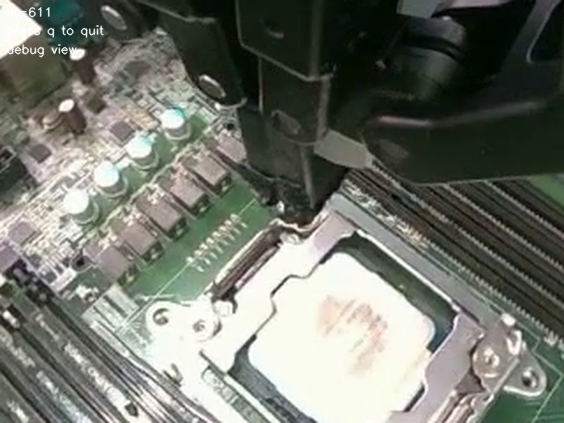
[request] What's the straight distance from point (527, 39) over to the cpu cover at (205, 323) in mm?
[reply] 142 mm.
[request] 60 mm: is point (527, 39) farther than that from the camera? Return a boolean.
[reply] True
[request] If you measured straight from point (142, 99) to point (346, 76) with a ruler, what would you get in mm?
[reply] 153 mm.
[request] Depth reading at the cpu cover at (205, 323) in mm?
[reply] 209 mm.
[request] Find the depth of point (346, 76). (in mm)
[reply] 110 mm.
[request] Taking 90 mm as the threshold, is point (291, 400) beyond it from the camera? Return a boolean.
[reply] True
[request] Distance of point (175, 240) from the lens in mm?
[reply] 226 mm.
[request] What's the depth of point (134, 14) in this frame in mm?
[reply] 114 mm.
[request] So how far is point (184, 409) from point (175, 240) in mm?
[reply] 51 mm.
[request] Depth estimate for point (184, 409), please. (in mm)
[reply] 203 mm.
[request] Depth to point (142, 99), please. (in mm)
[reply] 250 mm.
